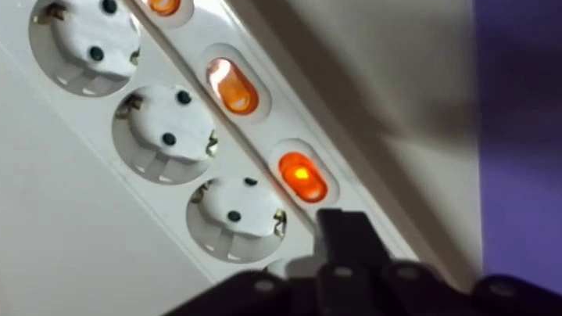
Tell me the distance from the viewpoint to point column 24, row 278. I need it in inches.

11.5 in

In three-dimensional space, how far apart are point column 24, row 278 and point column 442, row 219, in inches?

8.3 in

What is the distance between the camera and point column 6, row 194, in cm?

26.9 cm

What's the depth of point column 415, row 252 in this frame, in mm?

234 mm

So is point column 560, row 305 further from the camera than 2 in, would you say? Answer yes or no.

Yes

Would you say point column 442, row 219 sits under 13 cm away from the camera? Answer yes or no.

No

